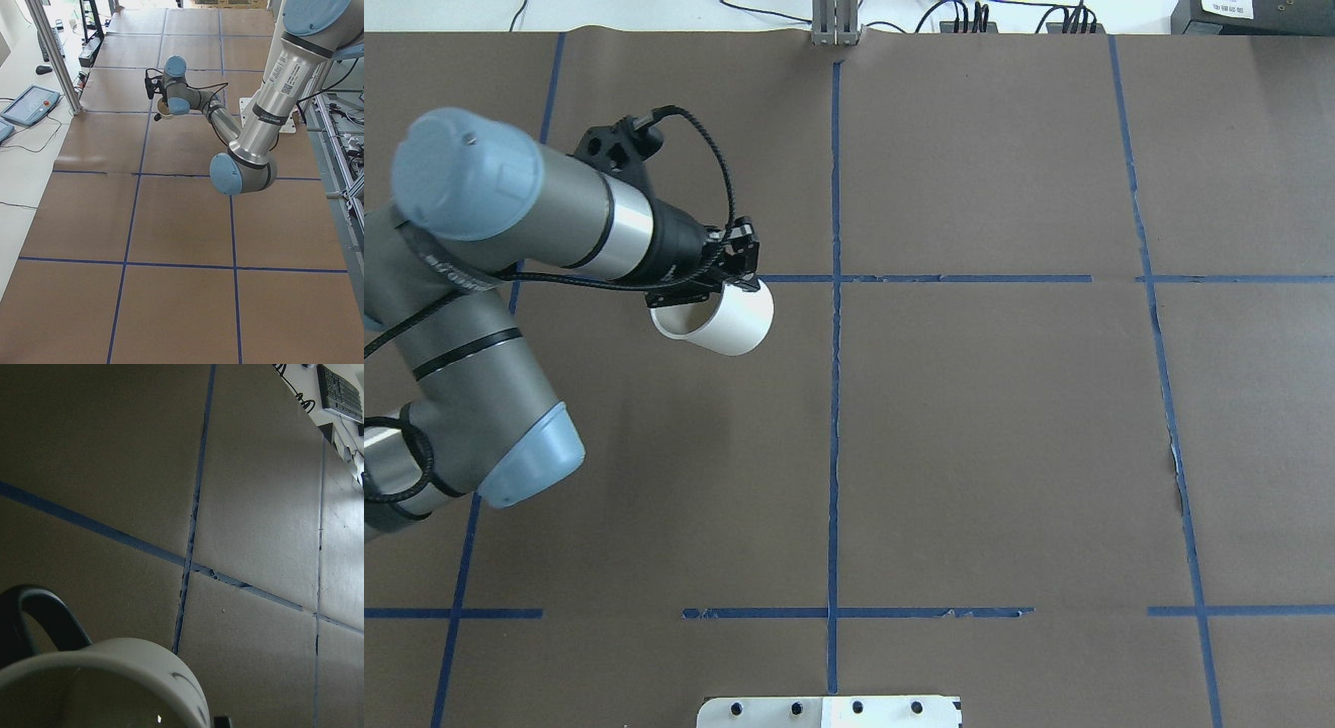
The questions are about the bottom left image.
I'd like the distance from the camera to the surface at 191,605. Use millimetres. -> 405
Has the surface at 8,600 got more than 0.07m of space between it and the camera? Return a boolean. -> true
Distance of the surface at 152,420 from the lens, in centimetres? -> 38.4
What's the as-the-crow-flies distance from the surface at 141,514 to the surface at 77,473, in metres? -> 0.071
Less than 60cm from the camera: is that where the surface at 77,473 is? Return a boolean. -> true
